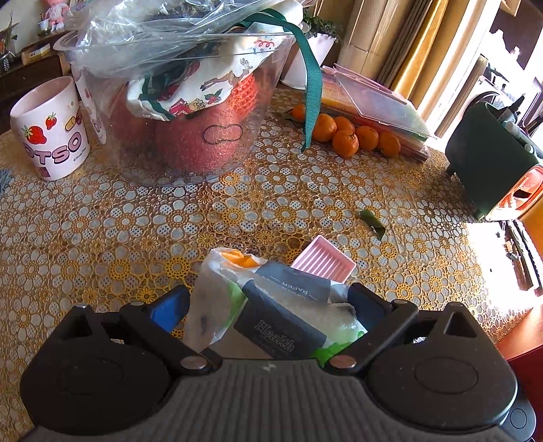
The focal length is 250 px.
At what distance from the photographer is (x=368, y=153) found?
0.317 metres

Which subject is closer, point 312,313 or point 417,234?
point 312,313

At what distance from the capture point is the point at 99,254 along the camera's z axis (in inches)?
6.91

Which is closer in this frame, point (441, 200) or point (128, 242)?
point (128, 242)

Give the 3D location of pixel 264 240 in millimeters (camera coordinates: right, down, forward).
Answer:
(-3, 12, 212)

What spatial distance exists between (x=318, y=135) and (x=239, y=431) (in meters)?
0.308

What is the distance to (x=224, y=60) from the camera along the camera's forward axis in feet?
0.541

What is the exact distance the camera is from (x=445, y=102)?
3.700ft

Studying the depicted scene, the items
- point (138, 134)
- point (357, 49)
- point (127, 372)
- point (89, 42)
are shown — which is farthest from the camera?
point (357, 49)

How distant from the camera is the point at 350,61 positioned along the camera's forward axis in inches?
48.64

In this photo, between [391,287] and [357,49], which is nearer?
[391,287]

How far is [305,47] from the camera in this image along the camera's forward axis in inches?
5.53

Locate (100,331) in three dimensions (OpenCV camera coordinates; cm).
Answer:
(-5.7, 3.5, 6.7)

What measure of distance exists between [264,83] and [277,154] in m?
0.084

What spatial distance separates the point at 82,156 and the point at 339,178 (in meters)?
0.295

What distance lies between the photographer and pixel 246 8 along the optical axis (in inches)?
5.84

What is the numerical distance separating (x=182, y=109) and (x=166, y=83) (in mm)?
27

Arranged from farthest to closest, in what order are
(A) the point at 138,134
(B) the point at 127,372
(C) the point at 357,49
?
1. (C) the point at 357,49
2. (A) the point at 138,134
3. (B) the point at 127,372

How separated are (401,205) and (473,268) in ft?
0.430

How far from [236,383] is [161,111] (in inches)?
7.34

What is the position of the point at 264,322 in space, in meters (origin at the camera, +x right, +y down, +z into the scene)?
(-0.002, 0.044, 0.110)

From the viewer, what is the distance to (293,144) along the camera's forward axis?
0.295m

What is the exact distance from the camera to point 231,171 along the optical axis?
0.823ft
